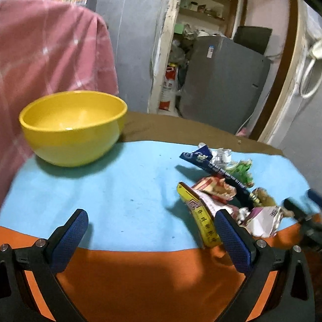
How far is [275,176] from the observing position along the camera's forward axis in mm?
219

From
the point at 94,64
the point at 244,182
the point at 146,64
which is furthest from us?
the point at 146,64

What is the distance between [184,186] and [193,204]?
17 millimetres

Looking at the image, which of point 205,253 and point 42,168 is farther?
point 42,168

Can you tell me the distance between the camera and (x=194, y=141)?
241 millimetres

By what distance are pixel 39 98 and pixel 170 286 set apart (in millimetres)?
293

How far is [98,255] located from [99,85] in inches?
18.33

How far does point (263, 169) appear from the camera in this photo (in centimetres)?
22.9

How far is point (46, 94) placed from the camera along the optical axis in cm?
18.0

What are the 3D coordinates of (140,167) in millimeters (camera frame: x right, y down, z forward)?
(-25, 8, 186)

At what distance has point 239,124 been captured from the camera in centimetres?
112.0

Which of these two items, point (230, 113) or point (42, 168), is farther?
point (230, 113)

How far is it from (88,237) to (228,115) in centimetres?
121.0

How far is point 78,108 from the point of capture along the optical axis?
20.7 cm

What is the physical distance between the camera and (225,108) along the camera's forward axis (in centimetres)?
103.2

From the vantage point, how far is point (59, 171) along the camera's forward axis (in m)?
0.15

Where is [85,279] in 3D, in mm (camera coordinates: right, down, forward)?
(-58, 93, 81)
